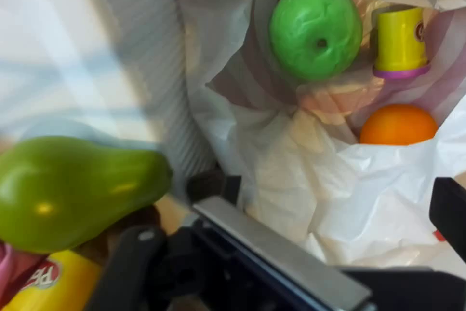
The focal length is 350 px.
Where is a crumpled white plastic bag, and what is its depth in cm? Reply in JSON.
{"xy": [288, 176], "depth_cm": 30.0}
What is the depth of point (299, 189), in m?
0.298
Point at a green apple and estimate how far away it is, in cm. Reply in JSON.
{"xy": [315, 34], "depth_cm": 27.3}
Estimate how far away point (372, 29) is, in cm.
33.6
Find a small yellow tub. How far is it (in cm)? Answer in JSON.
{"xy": [399, 40], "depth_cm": 31.0}
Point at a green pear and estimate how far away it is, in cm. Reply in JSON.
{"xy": [67, 190], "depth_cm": 18.4}
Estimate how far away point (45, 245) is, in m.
0.190
